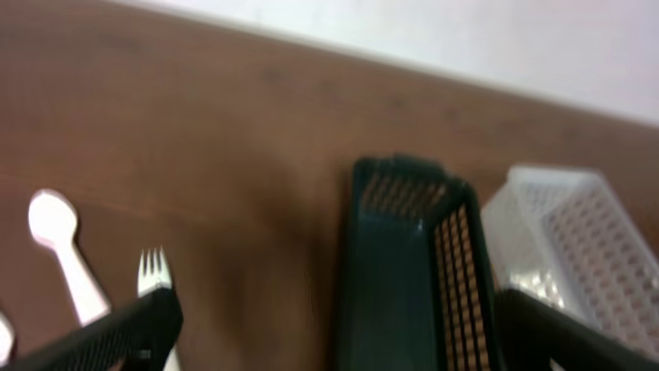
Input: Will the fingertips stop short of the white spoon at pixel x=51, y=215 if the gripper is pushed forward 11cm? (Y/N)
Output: Y
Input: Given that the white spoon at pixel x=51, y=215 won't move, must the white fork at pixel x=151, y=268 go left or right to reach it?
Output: Left
